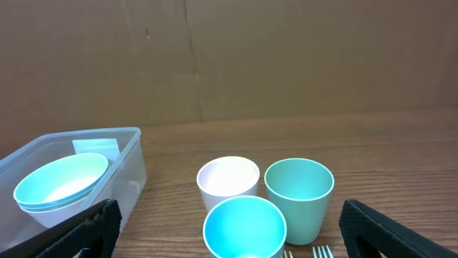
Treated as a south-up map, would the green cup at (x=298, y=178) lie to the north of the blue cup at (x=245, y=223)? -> No
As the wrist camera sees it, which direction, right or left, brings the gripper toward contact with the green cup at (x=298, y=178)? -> Right
